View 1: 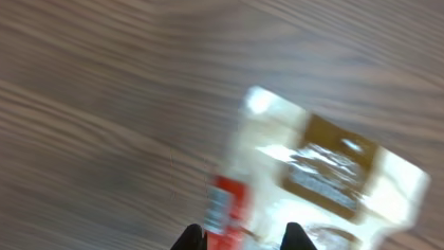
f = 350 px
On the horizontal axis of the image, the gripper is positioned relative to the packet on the left.
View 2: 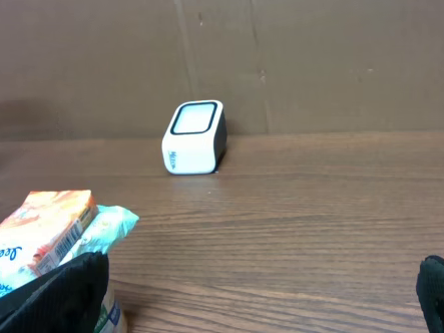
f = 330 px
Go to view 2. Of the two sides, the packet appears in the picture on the left.
